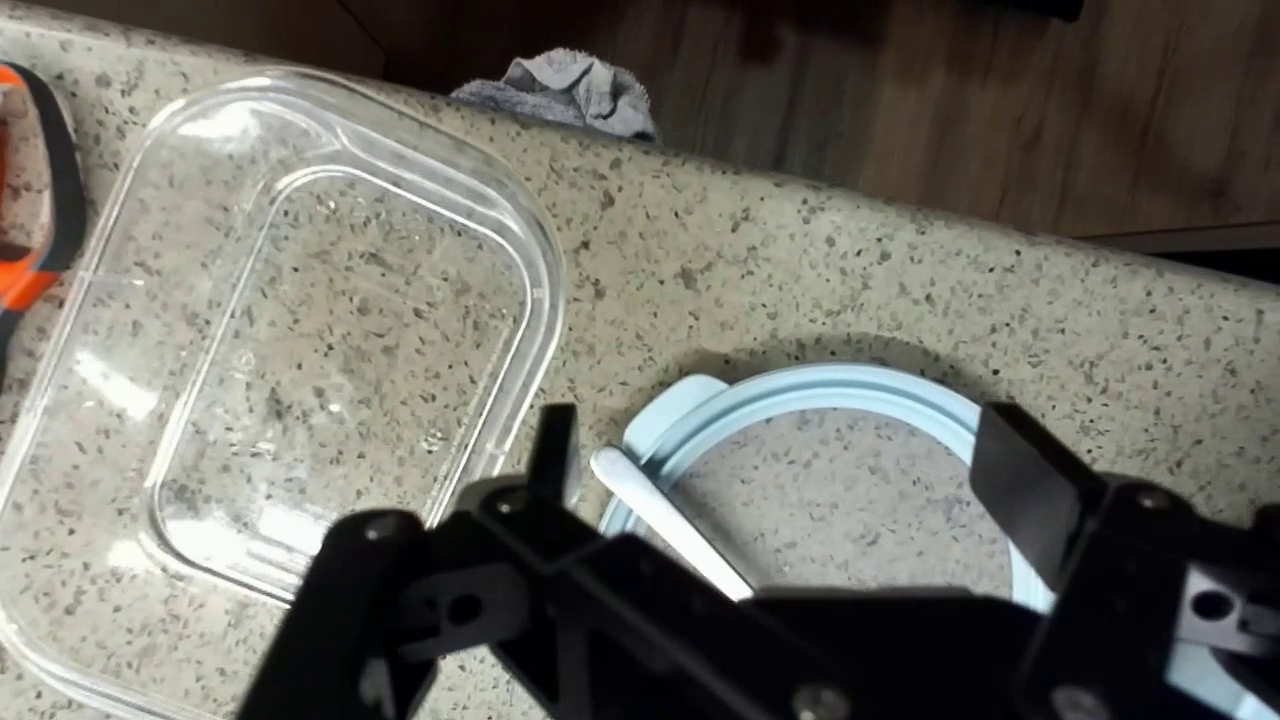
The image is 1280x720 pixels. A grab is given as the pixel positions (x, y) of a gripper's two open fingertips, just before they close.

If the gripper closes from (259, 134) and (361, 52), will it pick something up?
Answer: No

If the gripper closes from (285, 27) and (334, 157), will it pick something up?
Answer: Yes

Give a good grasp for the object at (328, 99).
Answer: [[265, 55], [301, 149]]

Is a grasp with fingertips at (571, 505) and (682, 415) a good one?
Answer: No

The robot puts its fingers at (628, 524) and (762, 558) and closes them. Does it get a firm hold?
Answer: No

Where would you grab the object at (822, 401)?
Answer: [[706, 589], [720, 358]]

